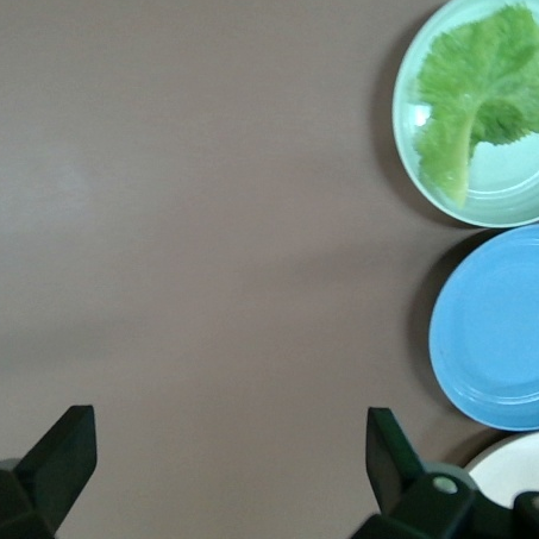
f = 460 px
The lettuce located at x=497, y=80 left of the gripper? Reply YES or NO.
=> NO
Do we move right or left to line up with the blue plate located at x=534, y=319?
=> Should be right.
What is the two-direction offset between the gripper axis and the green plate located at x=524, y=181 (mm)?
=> To line the gripper up with the green plate located at x=524, y=181 in its own frame, it should move 246 mm right and 109 mm up.
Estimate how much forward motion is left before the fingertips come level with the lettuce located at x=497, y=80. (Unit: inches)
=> Still 9.2 in.
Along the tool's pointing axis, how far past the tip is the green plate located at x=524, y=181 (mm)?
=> Roughly 255 mm.
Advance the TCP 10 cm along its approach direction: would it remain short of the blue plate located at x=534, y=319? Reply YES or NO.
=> YES
